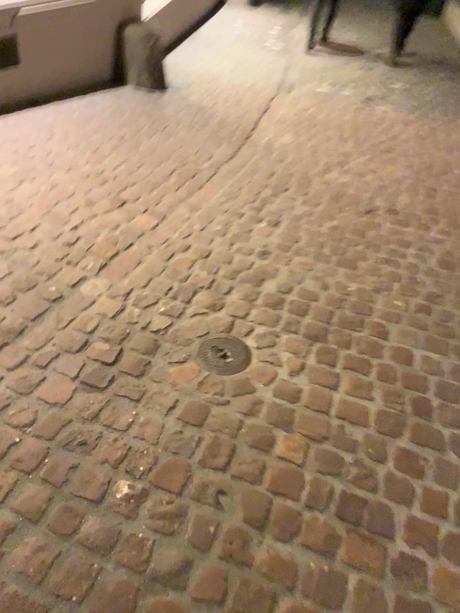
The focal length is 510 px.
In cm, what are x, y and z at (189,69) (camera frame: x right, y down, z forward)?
(-37, -216, 473)

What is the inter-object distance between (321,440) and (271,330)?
1.65 ft

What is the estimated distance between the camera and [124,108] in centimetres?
355

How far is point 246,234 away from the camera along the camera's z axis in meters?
2.44

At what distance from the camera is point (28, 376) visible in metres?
1.60

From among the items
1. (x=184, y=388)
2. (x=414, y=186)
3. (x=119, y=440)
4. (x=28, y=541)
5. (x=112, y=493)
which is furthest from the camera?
(x=414, y=186)

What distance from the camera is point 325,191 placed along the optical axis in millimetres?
2928

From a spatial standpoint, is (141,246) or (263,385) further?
(141,246)

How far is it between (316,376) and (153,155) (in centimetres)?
187

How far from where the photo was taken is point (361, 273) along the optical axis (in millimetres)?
2281

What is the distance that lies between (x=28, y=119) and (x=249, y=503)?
2.76m

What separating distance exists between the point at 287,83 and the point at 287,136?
147 cm

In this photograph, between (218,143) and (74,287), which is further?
(218,143)

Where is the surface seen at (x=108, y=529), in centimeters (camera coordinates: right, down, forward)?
(-30, 56, 123)

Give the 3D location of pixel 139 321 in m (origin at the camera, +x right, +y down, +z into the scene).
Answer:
(-0.33, 0.08, 1.86)

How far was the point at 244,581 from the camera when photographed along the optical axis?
46.3 inches

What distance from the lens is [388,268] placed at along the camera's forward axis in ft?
7.66

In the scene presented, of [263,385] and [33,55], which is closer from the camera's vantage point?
[263,385]

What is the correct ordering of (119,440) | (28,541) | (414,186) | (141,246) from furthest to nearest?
(414,186) → (141,246) → (119,440) → (28,541)

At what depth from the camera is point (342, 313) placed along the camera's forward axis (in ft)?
6.64

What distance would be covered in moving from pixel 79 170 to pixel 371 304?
66.5 inches

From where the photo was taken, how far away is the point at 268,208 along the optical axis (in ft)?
8.82

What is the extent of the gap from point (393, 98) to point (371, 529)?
4431mm
